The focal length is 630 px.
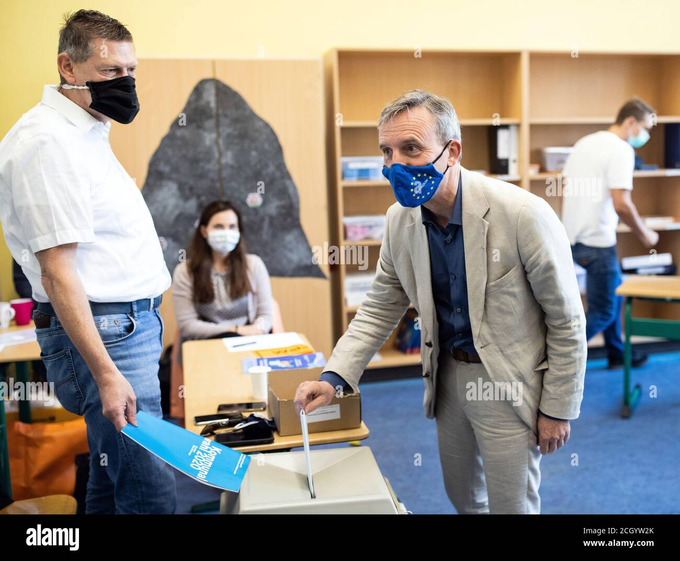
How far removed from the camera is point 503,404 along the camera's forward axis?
4.76 ft

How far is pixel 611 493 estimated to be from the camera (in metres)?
2.50

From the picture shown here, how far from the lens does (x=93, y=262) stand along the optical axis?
136 centimetres

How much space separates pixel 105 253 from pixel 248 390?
2.17ft

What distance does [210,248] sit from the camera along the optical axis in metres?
2.96

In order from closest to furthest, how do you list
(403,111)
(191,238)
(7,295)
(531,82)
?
(403,111) → (7,295) → (191,238) → (531,82)

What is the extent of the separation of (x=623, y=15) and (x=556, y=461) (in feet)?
10.3

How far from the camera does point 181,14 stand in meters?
2.33

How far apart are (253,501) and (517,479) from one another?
739mm

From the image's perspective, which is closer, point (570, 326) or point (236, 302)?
point (570, 326)

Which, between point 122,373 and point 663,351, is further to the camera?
point 663,351

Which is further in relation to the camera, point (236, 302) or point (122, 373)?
point (236, 302)

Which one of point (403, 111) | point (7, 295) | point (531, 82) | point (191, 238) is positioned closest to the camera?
point (403, 111)

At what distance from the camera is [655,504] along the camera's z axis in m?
2.40

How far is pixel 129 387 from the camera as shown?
4.27ft

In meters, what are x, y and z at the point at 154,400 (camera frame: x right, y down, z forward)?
(-0.44, 0.28, 1.49)

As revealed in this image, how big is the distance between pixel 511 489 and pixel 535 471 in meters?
0.08

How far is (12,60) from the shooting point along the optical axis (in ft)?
5.18

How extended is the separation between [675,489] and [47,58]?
2.65m

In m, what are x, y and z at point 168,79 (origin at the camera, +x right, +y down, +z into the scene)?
(-0.93, -1.10, 3.43)

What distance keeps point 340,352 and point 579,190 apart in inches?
108

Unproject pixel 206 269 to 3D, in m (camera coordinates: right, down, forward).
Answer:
(-0.62, -0.05, 2.92)

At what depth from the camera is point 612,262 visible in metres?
3.74
